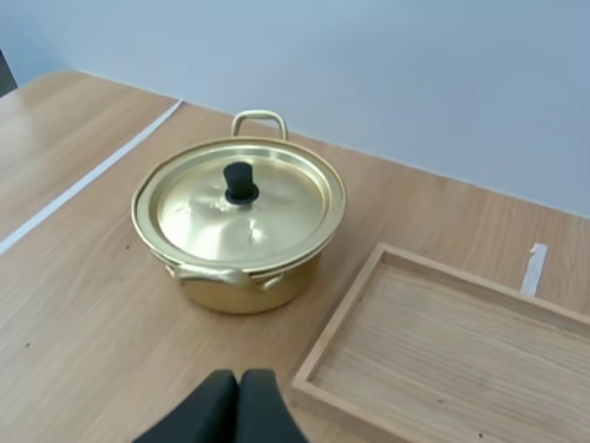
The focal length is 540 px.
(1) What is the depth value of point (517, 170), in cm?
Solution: 54.3cm or so.
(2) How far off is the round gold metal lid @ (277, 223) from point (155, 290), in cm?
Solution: My estimate is 12.1cm.
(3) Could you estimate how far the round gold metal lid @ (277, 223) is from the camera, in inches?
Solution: Close to 14.7in.
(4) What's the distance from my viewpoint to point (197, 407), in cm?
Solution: Point (197, 407) sits about 9.3cm away.
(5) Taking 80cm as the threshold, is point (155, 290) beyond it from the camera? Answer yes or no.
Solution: no
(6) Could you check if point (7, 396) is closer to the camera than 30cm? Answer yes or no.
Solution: no
